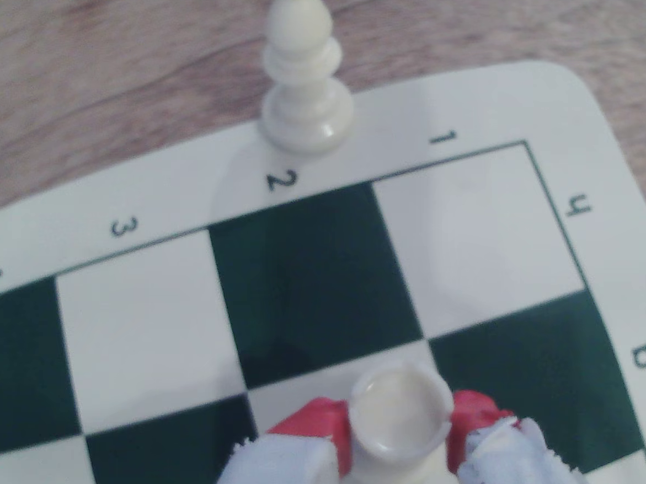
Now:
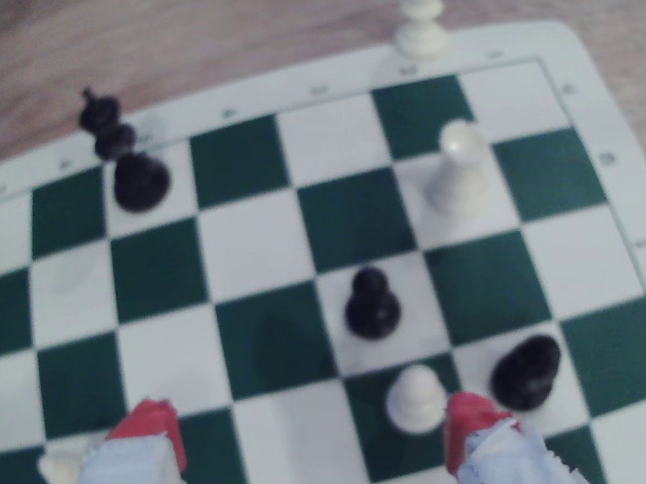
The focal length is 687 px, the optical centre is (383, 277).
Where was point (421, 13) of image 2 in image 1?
[299, 74]
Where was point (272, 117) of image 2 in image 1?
[52, 282]
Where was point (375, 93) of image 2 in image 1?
[218, 231]
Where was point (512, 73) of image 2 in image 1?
[477, 176]
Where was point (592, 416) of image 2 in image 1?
out of view
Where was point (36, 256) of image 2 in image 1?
out of view
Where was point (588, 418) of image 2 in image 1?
out of view
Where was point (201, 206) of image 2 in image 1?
out of view
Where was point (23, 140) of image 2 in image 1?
out of view
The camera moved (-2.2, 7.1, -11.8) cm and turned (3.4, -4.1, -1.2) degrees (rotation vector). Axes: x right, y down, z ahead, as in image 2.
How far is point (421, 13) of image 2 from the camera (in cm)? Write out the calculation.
In image 1: (299, 74)
Lens distortion: too large to triangulate
Depth by eye ≈ 25.0 cm
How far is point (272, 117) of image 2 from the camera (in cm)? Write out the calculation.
In image 1: (52, 282)
Lens distortion: too large to triangulate
Depth by eye ≈ 26.1 cm
